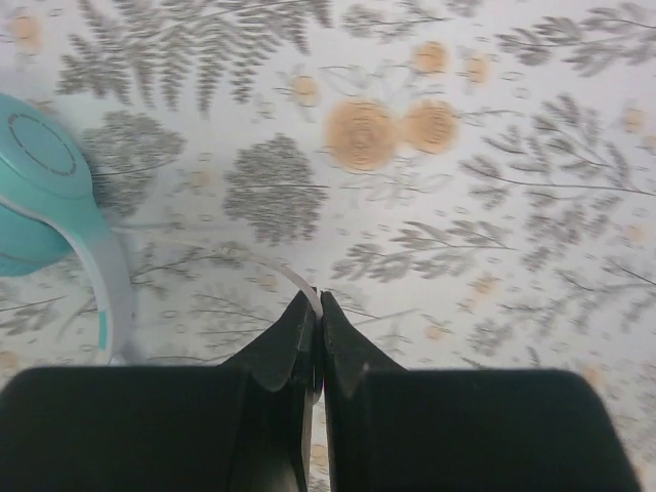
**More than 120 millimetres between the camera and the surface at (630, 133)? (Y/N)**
Y

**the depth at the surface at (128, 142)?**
228 millimetres

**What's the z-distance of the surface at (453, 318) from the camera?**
251 millimetres

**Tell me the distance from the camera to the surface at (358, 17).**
222 millimetres

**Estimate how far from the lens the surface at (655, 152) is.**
238 millimetres

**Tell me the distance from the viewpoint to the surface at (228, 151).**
231 millimetres

